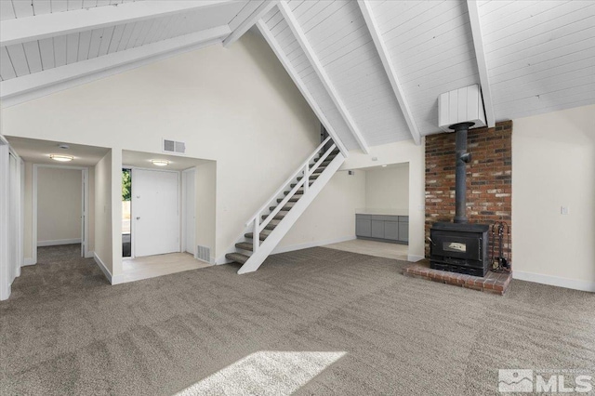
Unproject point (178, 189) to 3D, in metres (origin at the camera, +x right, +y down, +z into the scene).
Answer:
(-3.02, -0.22, 6.75)

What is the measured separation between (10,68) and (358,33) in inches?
175

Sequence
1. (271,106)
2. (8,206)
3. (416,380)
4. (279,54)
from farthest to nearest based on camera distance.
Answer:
(271,106), (279,54), (8,206), (416,380)

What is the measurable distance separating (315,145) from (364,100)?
2333 mm

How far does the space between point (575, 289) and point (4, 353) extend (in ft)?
22.3

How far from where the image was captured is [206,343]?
250 cm

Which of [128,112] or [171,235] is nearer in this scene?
[128,112]

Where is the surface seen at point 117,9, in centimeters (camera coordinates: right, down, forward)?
(-188, -197, 280)

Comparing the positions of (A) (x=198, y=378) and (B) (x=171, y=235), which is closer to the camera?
(A) (x=198, y=378)

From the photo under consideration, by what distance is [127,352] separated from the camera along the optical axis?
234 centimetres

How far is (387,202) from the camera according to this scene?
8.87 m

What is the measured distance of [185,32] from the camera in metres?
4.32

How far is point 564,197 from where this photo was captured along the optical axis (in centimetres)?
402

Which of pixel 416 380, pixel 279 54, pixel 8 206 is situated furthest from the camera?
pixel 279 54

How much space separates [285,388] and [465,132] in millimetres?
4591

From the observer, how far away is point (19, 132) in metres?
3.43

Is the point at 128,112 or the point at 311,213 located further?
the point at 311,213

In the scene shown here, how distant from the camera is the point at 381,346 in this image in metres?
2.45

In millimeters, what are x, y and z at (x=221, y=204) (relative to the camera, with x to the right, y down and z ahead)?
(-1558, 124, 5492)

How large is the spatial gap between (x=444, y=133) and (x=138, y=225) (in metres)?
6.83

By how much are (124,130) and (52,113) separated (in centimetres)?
85

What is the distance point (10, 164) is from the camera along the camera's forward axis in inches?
161

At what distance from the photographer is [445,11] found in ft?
11.3
